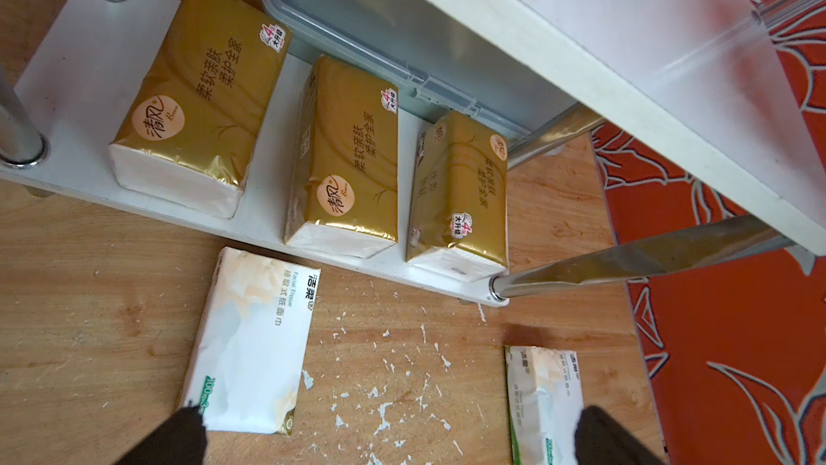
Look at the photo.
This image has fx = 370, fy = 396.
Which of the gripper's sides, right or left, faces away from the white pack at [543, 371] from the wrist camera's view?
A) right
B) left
B
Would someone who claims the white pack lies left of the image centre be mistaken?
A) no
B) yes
B
